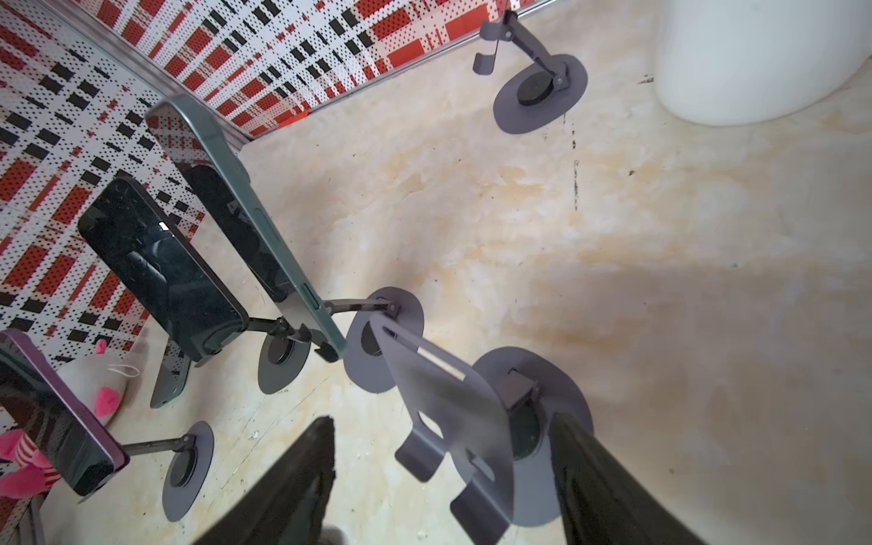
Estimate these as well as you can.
How far is the empty phone stand at (453, 410) from where the picture was taken?
10.9 cm
Give the lateral move that would center the gripper on the empty phone stand at (453, 410).
right 0.5 cm
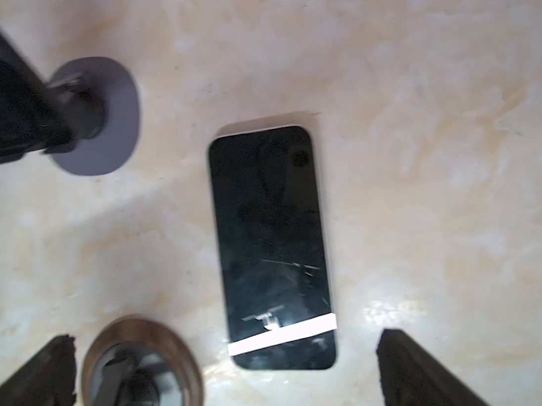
How far is the empty grey phone stand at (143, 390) from where the picture was taken?
22.6 cm
Give the lateral move that would center the gripper on the empty grey phone stand.
left 5.5 cm
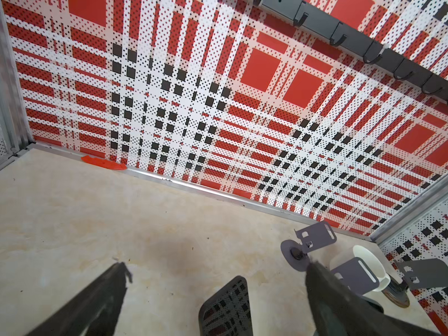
How far is the dark glossy plate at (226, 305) from where the picture was taken?
20.8 cm
Give the lateral move that would center the gripper on the dark glossy plate.
right 1.3 cm
